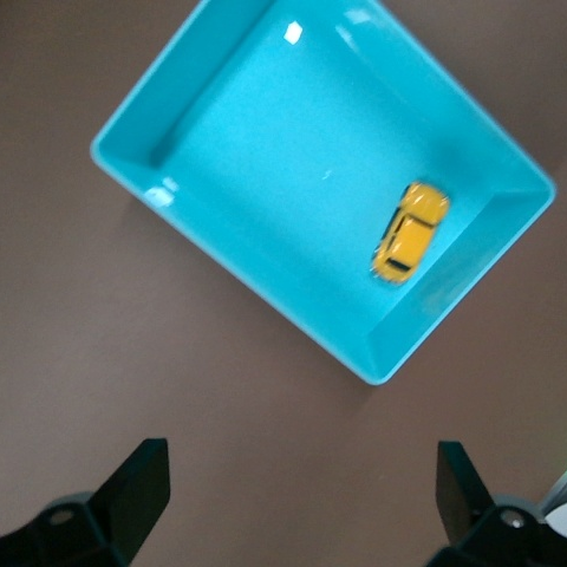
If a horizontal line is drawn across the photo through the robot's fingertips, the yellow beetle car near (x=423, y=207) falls above it.
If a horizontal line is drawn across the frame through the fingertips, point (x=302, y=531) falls below it.
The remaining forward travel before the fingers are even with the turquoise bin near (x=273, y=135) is 32.6 cm.
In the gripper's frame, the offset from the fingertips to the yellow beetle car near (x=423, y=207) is 10.0 cm to the right, 10.3 cm up and 31.5 cm forward.
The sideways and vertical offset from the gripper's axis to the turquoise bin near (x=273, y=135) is 5.2 cm to the left and 17.7 cm up.
